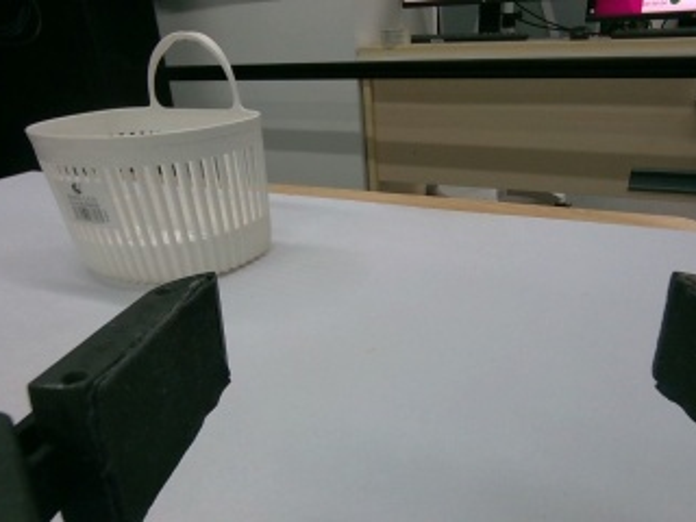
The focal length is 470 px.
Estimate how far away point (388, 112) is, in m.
1.492
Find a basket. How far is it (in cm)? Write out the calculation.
Position in the image: (155, 172)
Edge pixels: (66, 219), (260, 122)
Apparent size = sqrt((260 - 66)^2 + (219 - 122)^2) = 217 px
Actual size ≈ 14.3 cm
Distance from the camera = focal length * actual size / apparent size = 470 * 14.3 / 217 = 31.0 cm
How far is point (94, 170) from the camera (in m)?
0.282
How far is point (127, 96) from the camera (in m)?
1.445
